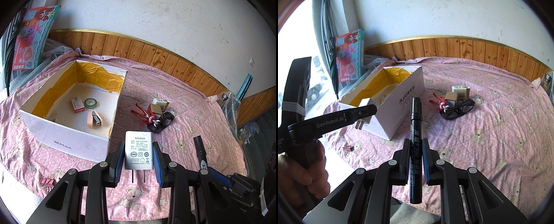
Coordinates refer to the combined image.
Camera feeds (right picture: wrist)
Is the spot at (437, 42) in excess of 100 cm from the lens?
No.

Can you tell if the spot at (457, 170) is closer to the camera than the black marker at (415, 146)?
Yes.

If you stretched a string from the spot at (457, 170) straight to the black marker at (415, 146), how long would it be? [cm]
5.3

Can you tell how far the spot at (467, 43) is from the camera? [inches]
21.2

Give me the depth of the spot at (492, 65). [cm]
54.4

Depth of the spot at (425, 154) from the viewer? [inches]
3.7

